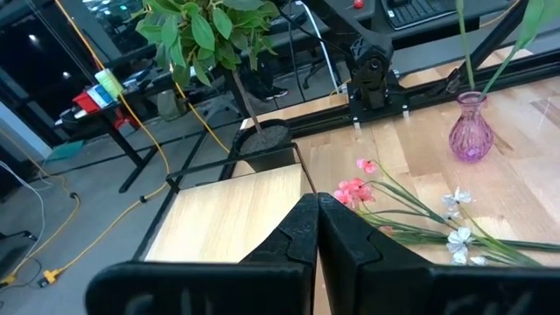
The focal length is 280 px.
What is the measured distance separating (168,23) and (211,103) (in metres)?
3.005

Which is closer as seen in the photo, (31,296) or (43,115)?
(31,296)

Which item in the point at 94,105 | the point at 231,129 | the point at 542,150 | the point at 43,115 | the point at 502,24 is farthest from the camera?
the point at 43,115

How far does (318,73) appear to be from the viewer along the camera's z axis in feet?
9.998

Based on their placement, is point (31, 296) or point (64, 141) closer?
point (31, 296)

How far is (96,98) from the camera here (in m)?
2.142

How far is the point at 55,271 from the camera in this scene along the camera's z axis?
1970 mm

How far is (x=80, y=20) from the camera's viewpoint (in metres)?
3.324

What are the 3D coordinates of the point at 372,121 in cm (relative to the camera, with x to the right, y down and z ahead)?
(20.9, -9.1, 65.7)

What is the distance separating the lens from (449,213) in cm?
39.0

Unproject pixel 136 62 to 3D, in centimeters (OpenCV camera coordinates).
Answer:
(-180.2, -120.5, 345.8)

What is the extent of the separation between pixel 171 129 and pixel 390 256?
11.632 feet

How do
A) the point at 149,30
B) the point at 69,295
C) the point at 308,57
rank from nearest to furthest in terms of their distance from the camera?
the point at 149,30 → the point at 69,295 → the point at 308,57

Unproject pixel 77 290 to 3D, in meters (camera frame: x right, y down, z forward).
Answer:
(-1.292, 0.817, 1.763)

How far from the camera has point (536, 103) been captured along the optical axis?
516mm

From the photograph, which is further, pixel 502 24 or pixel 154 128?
pixel 154 128

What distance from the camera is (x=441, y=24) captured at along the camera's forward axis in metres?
0.798

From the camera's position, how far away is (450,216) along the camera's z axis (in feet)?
1.270

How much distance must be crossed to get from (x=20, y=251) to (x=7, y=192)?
4.924 feet

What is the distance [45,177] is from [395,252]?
474.4 centimetres

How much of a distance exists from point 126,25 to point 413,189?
4.018 m

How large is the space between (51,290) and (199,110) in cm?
211.2

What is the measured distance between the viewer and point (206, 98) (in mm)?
3255
